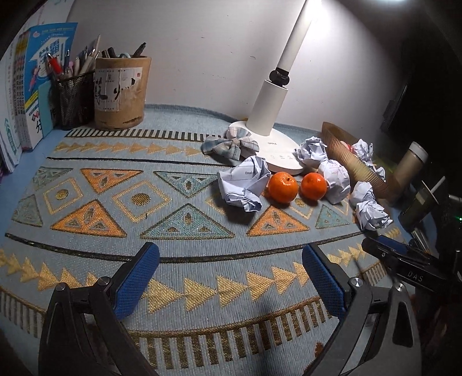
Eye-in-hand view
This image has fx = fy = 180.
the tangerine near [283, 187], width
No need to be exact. ~39 mm.
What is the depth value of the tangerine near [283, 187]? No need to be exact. ~204 mm.
